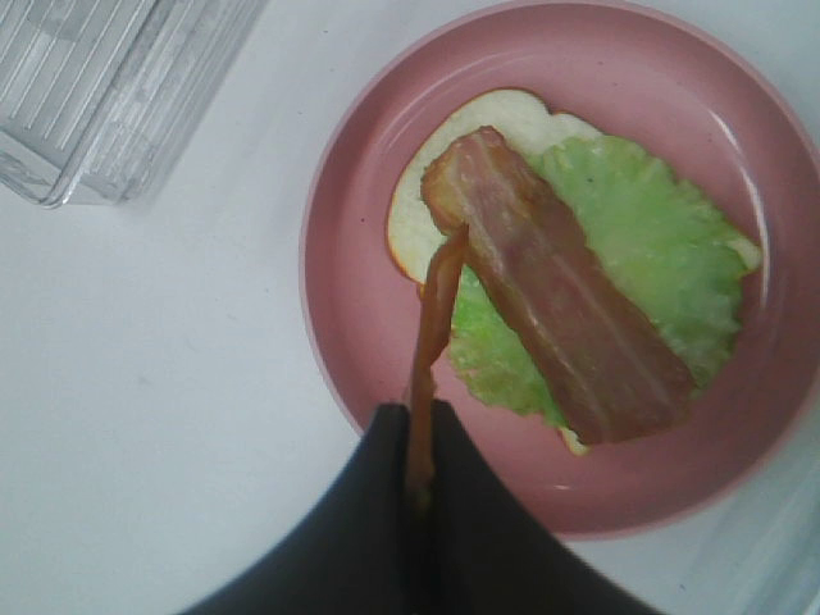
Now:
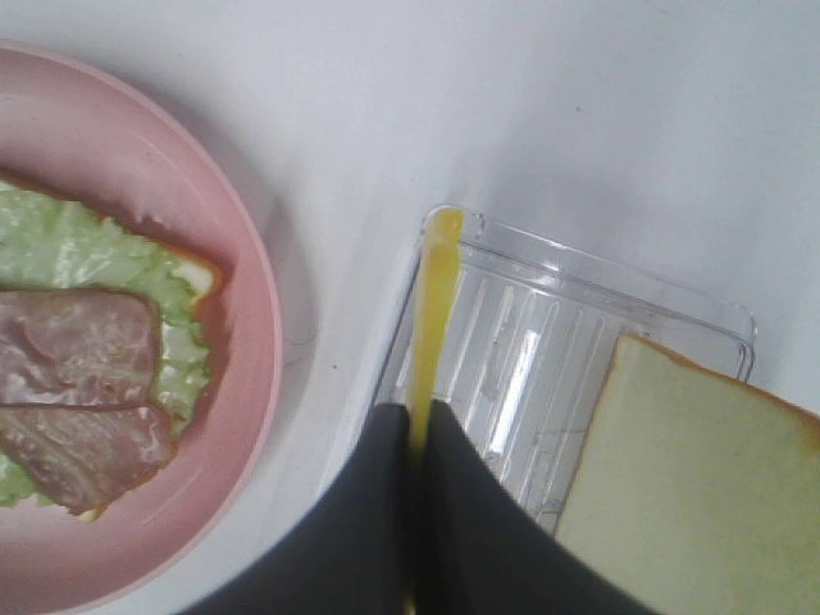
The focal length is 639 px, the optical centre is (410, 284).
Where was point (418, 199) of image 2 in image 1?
out of view
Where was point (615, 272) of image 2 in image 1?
out of view
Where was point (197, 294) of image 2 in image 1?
[746, 269]
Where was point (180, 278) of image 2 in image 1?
[734, 250]
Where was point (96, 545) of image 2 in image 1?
[560, 483]
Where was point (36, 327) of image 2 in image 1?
[598, 262]
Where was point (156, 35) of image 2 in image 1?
[745, 26]
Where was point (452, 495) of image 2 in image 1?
on the gripper
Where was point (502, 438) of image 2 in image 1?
out of view
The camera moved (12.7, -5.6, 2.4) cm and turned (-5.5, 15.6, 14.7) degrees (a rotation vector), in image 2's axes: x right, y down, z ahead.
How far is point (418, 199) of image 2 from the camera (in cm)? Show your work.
Match in image 1: out of view, so can't triangulate
Depth ~ 27.1 cm
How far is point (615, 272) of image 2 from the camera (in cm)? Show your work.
Match in image 1: out of view, so can't triangulate
Depth ~ 28.5 cm
